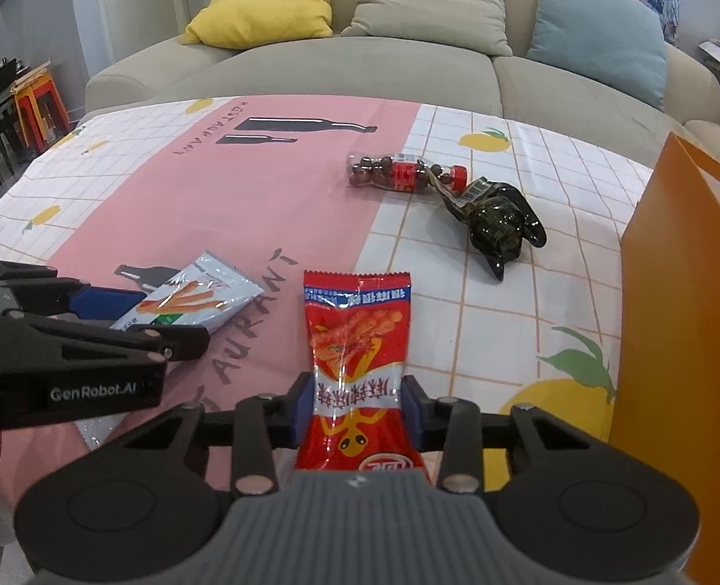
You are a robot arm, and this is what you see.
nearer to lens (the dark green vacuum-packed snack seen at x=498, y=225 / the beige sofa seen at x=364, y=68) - the dark green vacuum-packed snack
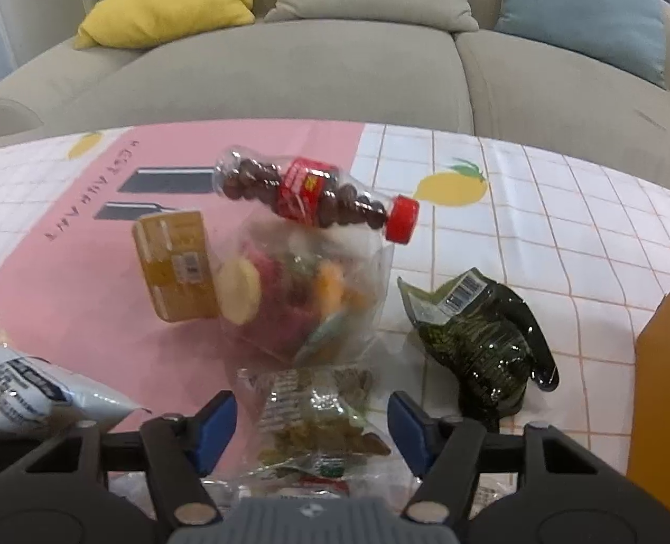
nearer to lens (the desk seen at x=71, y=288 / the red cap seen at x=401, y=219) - the red cap
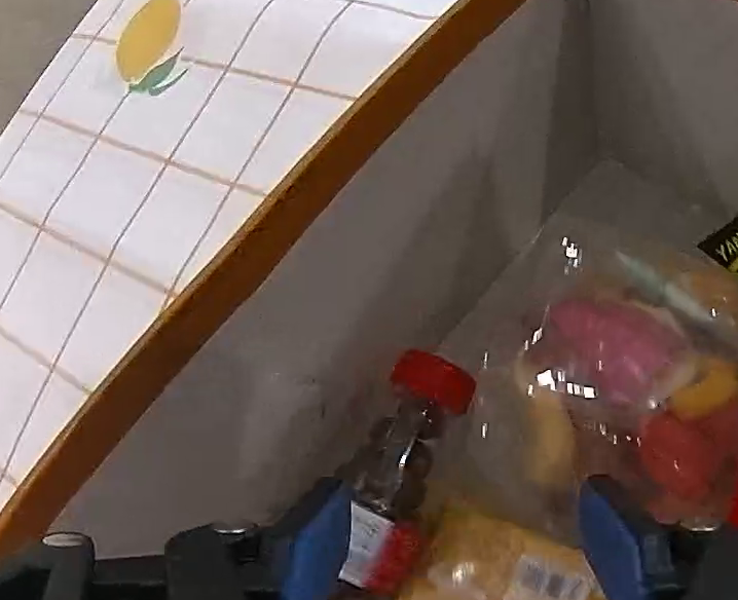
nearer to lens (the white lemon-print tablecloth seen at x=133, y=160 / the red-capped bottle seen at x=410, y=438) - the red-capped bottle
